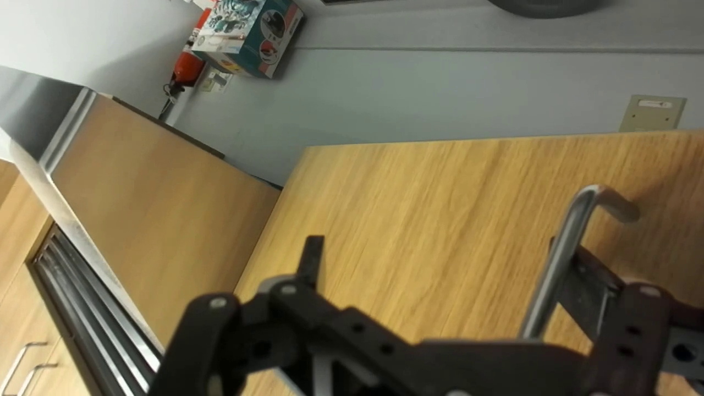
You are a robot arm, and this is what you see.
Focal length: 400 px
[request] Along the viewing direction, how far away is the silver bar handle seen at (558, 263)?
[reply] 14.7 cm.
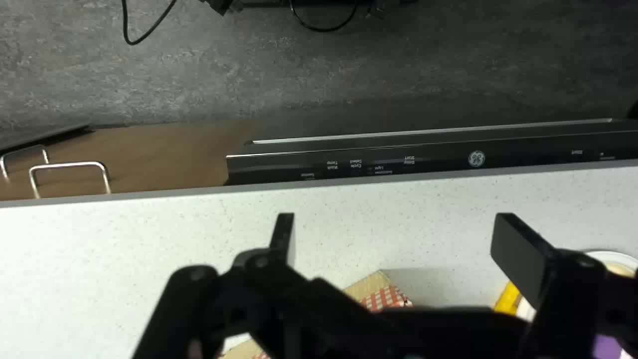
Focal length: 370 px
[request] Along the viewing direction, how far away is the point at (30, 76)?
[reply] 116.6 cm.
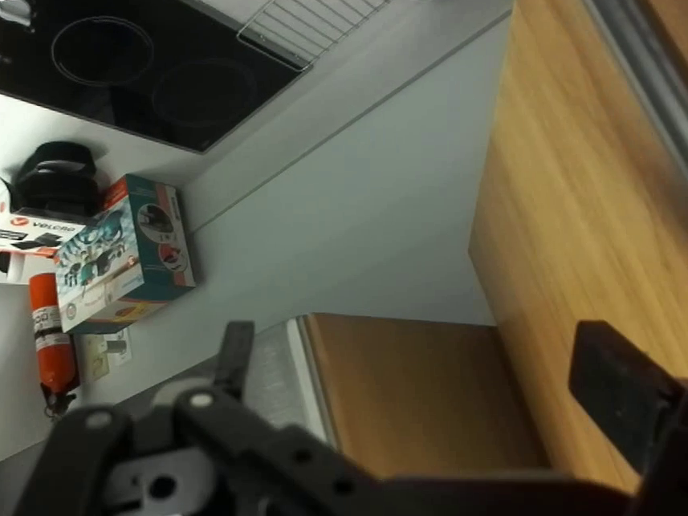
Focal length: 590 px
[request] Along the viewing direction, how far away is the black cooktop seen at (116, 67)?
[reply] 88.5 cm.
